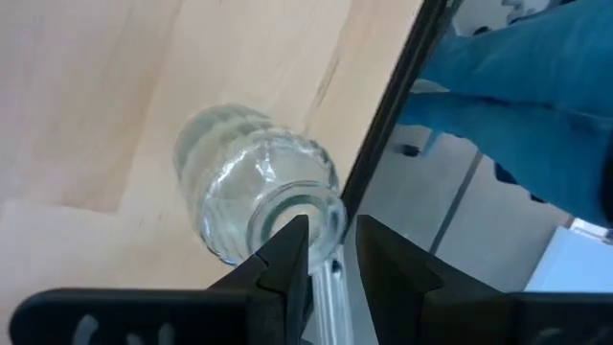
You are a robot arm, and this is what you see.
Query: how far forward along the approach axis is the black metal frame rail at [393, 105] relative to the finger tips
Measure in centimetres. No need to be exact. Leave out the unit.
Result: 14
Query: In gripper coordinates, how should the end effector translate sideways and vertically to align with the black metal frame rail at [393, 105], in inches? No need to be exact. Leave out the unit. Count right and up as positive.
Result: (2, 1)
